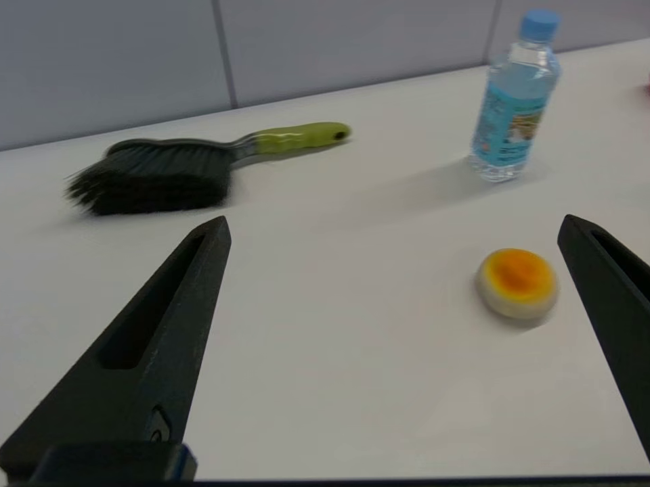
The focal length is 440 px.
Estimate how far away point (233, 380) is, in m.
0.333
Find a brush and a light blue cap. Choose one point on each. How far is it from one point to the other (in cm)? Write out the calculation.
Brush: pixel (154, 174), depth: about 41.9 cm
Light blue cap: pixel (539, 24), depth: about 38.6 cm
Gap across the image: about 38.1 cm
Depth gap = 41.9 - 38.6 = 3.3 cm
Straight-line distance = sqrt(gap across the image^2 + depth gap^2) = sqrt(38.1^2 + 3.3^2) = 38.2 cm
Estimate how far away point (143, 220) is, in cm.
44.3
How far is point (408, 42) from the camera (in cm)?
63.5
